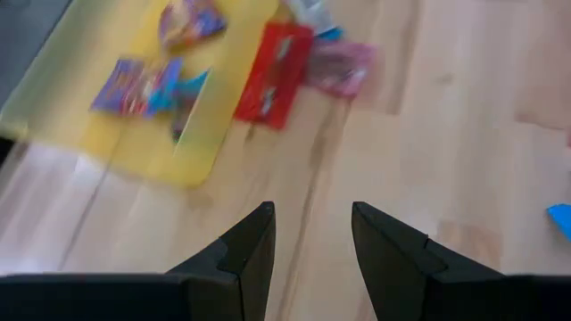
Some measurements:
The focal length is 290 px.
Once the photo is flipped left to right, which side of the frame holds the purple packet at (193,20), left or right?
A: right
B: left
A
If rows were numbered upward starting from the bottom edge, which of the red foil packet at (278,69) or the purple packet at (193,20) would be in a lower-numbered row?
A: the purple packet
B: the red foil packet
B
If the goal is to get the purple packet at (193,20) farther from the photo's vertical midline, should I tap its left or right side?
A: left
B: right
B
